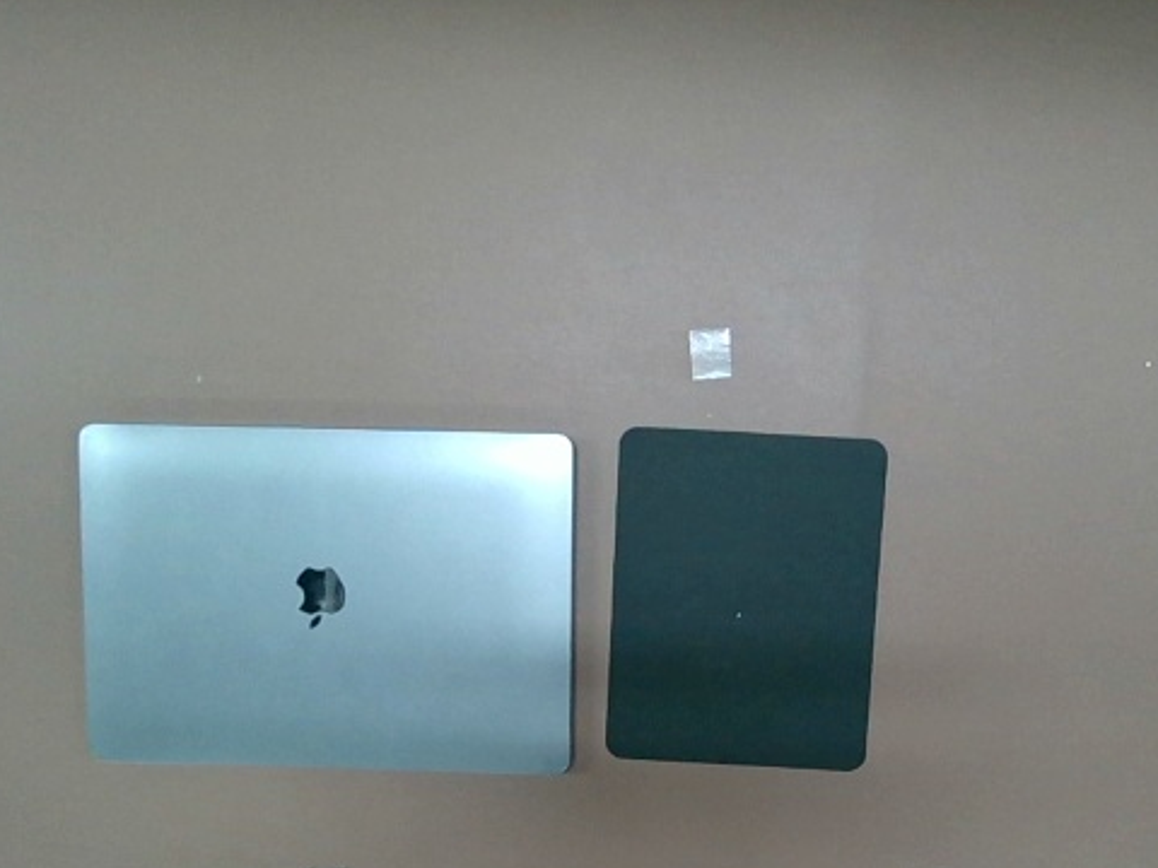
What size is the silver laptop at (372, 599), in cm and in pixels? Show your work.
Physical size ≈ 30.5 cm
Opposite edges: (86, 593), (571, 604)
Size in pixels = √((571 − 86)² + (604 − 593)²) = 485 px
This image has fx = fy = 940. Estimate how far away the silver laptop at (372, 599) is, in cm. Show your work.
Distance from the camera = focal length × physical size ÷ size in pixels = 940 × 30.5 ÷ 485 = 59.1 cm
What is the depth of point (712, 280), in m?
0.563
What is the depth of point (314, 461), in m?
0.568
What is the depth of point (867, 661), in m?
0.580
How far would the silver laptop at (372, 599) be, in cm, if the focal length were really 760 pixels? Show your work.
Distance from the camera = focal length × physical size ÷ size in pixels = 760 × 30.5 ÷ 485 = 47.8 cm
